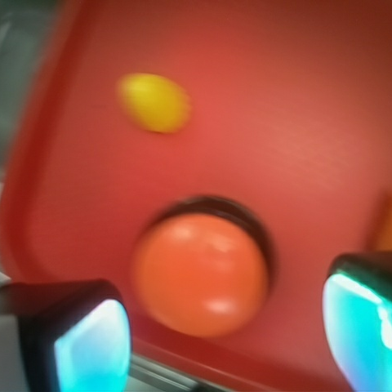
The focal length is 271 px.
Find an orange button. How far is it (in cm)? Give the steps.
Position in the image: (199, 274)
Endpoints: (173, 329), (227, 220)
Size in pixels = √((227 − 173)² + (329 − 220)²) = 122 px
Actual size ≈ 7.6 cm
Distance from the camera = focal length × actual size ÷ size in pixels = 271 × 7.6 ÷ 122 = 16.9 cm
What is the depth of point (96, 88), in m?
0.182
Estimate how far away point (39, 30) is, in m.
0.179
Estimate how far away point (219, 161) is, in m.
0.184
